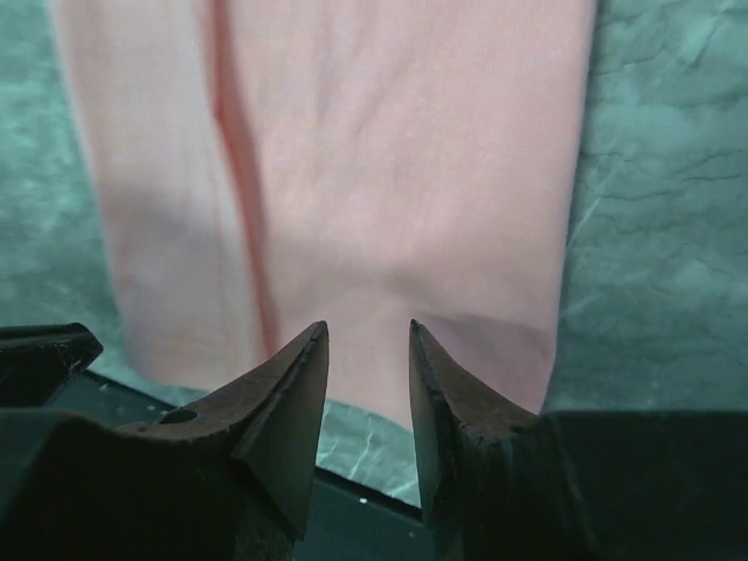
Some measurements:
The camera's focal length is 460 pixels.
How far does the pink cloth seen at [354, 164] sit from the gripper fingertips? Use meters.
0.06 metres
